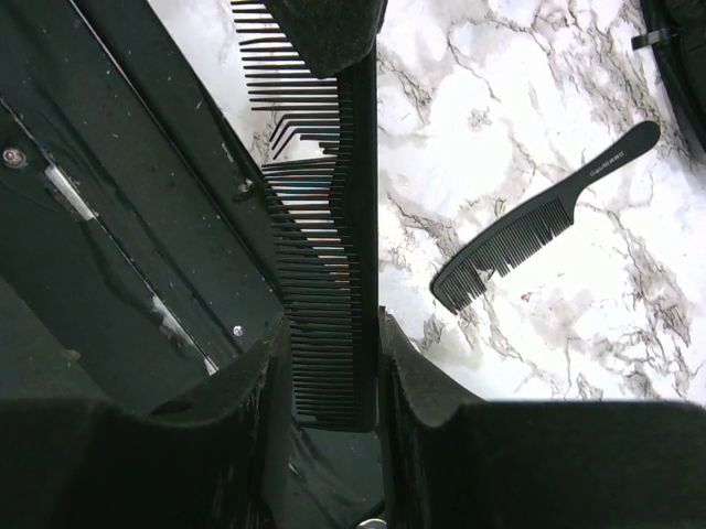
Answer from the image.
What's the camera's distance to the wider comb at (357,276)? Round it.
roughly 13 centimeters
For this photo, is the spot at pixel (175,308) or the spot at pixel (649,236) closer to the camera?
the spot at pixel (175,308)
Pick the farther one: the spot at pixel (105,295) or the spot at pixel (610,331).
the spot at pixel (610,331)
